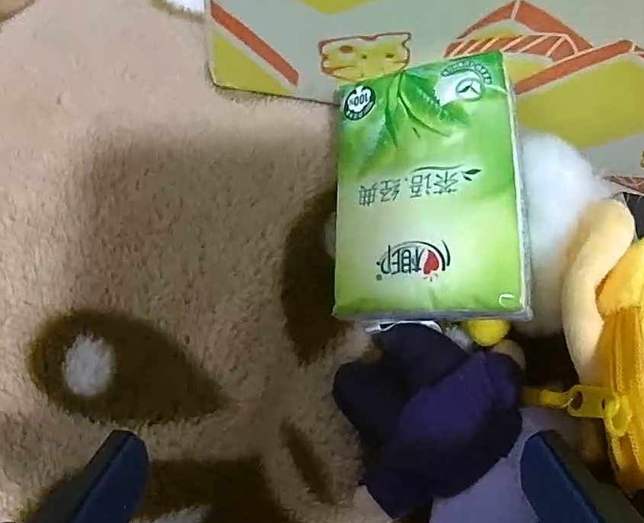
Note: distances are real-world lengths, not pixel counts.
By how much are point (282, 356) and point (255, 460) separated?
3.2cm

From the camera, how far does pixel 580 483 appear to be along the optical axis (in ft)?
0.255

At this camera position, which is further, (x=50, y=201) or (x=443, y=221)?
(x=50, y=201)

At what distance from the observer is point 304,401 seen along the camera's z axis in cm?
13.7

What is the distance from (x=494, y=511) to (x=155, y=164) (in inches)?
5.77

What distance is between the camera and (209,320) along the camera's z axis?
13.8 centimetres

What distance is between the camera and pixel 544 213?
119mm

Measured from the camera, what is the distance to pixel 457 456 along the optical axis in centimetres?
11.2

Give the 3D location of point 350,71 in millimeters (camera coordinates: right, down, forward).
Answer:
(9, -62, 145)

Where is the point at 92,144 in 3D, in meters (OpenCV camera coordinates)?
(-0.080, -0.042, 0.148)

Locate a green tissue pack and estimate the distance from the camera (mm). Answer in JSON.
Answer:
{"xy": [430, 193], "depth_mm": 119}

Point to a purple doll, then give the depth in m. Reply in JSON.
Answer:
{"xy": [442, 415], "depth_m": 0.114}

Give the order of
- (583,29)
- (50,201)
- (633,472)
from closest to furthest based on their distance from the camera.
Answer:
(633,472), (583,29), (50,201)

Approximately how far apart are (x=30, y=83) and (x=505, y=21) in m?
0.172

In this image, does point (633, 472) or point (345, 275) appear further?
point (345, 275)

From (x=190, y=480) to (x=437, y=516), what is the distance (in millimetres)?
72

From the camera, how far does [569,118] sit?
147mm

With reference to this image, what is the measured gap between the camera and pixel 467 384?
0.383ft

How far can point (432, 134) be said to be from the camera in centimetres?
12.2
